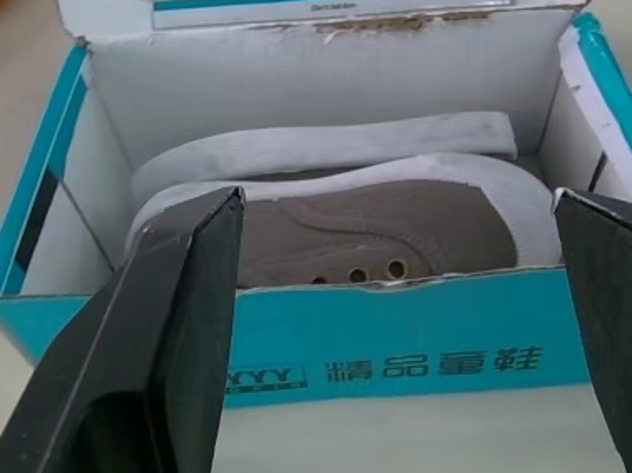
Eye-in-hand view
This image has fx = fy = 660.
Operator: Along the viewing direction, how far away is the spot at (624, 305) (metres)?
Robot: approximately 0.078 m
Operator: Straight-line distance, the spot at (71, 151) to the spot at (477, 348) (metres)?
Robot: approximately 0.166 m
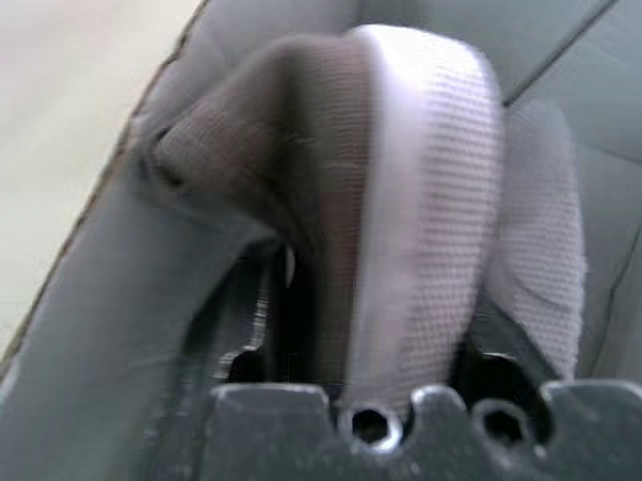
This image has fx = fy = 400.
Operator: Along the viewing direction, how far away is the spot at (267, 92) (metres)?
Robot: approximately 0.067 m
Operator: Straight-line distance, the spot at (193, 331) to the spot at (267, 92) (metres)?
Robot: approximately 0.041 m
